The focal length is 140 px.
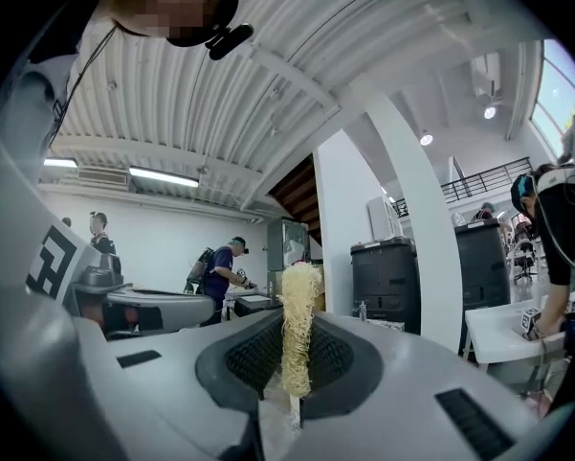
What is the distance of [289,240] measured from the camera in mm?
2300

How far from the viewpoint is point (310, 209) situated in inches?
122.44

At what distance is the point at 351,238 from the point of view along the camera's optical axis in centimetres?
171.1

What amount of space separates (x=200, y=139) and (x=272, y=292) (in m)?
2.419

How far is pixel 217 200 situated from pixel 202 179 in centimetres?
86.6

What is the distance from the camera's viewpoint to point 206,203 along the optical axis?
3329 millimetres

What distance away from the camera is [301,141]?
175.1 centimetres

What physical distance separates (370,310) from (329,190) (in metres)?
1.362

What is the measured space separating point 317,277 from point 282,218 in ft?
7.422

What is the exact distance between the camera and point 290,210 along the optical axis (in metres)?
3.351

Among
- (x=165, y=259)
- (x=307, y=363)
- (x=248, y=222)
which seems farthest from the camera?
(x=248, y=222)

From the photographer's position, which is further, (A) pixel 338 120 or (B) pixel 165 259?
(B) pixel 165 259

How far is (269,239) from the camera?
8.337ft

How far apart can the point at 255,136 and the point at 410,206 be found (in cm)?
211.0

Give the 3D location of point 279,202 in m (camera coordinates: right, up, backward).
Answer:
(-0.171, 0.620, -3.197)

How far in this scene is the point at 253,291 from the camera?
1928 mm

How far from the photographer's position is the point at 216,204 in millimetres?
3547

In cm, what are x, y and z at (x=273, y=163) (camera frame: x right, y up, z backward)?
(-24.0, 111.2, -228.7)

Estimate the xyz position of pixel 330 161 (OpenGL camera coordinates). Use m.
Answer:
(0.624, 1.018, -1.972)

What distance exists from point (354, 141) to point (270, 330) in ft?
14.317

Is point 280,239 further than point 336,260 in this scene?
Yes

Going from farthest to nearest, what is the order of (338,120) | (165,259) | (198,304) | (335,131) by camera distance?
1. (165,259)
2. (335,131)
3. (338,120)
4. (198,304)

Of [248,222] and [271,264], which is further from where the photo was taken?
[248,222]
